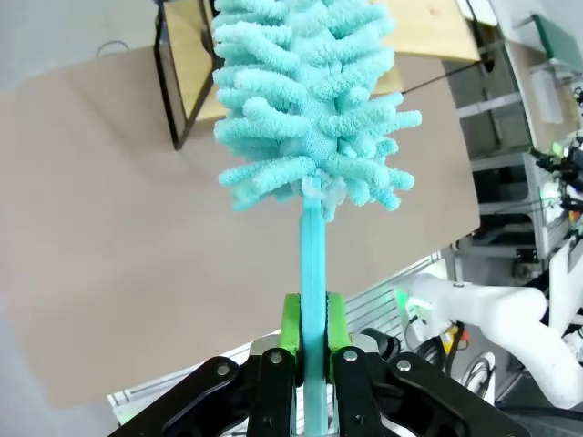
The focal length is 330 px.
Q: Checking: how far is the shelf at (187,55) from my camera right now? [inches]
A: 15.7in.
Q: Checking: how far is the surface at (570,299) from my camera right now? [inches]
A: 62.3in.
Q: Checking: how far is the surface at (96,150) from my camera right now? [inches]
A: 19.3in.
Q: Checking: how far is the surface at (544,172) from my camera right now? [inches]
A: 56.7in.
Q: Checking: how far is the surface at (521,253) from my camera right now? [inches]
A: 62.9in.
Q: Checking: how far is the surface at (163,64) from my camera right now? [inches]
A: 21.0in.
